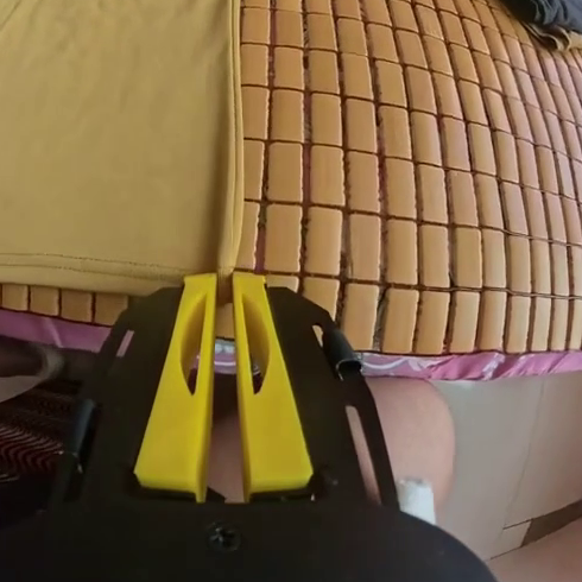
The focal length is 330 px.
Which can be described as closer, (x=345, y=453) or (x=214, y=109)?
(x=345, y=453)

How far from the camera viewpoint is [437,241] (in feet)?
0.635

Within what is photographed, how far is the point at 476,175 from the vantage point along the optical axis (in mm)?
203

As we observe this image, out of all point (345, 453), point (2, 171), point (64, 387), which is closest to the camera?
point (345, 453)

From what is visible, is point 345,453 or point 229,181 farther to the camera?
point 229,181

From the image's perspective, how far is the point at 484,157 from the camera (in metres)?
0.205

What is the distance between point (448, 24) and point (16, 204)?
35.7cm

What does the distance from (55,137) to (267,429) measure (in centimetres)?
21.5

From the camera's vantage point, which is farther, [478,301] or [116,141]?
[478,301]

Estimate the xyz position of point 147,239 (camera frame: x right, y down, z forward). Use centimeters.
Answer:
(-7.8, -2.9, 16.9)

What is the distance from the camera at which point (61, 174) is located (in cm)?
16.3

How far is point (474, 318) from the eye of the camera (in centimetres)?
19.5

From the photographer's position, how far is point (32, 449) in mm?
295

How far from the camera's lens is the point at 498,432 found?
0.767 metres

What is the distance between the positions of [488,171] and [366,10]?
0.151 m

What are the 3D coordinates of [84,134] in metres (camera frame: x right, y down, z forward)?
(-0.125, -0.098, 0.166)

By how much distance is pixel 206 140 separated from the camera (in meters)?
0.177

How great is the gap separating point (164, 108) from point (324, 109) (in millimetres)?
99

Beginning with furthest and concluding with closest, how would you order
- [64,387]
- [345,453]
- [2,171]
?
[64,387]
[2,171]
[345,453]

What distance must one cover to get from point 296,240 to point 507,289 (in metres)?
0.146

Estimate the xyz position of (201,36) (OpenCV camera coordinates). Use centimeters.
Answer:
(-5.4, -17.3, 18.0)

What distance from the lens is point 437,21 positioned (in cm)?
20.9

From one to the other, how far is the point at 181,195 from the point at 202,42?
0.114 m
